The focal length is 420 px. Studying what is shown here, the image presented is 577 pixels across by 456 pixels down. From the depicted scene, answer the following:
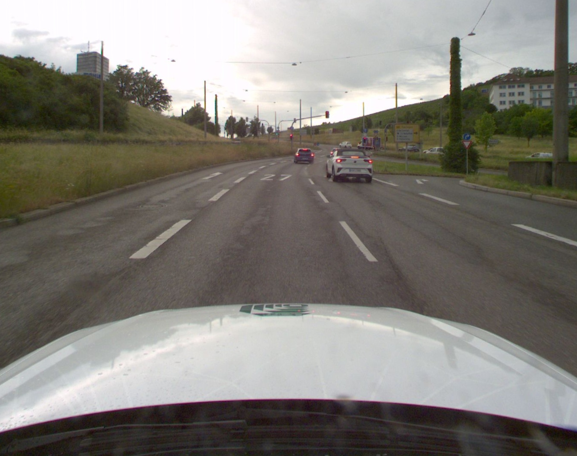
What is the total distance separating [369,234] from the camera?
300 inches

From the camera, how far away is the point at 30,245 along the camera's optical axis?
259 inches

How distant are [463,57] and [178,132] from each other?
46.0 metres

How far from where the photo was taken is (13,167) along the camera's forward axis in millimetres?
10584

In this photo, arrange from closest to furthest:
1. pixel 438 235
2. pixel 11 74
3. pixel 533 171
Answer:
pixel 438 235 < pixel 533 171 < pixel 11 74

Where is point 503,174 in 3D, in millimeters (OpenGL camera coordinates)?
(9709, 2472, -19390)

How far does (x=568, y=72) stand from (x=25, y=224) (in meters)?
16.7

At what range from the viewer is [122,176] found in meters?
14.1

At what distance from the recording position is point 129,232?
753 cm

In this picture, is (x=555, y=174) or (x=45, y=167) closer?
(x=45, y=167)

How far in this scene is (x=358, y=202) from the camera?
1192 cm

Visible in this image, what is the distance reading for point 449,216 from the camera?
31.9 feet

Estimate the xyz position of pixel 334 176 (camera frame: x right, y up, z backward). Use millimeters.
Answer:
(2020, 2346, -18766)

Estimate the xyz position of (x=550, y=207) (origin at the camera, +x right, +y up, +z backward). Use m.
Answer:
(7.04, 0.63, -11.75)

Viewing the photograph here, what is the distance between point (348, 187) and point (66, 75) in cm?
5517

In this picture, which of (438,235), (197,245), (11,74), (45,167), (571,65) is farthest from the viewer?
(11,74)

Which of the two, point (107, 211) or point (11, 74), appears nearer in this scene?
point (107, 211)

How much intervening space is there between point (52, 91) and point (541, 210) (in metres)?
42.9

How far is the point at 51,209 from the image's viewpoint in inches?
366

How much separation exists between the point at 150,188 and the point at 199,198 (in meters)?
3.65

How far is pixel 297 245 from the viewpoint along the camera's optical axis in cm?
687

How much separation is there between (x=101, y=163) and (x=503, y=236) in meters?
11.8
